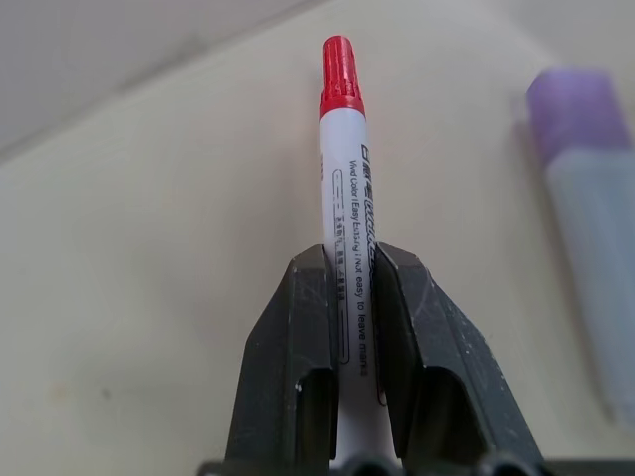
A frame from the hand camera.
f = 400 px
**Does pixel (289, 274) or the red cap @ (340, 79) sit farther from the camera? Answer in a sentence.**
The red cap @ (340, 79) is farther.

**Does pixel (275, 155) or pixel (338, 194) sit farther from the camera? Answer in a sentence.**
Pixel (275, 155) is farther.

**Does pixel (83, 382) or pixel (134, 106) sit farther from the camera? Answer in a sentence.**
Pixel (134, 106) is farther.

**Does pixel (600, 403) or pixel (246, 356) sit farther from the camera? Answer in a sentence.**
Pixel (600, 403) is farther.

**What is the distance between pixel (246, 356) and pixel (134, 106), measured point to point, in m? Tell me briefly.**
roughly 0.129 m

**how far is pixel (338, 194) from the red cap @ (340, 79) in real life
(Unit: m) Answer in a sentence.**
That's roughly 0.039 m.

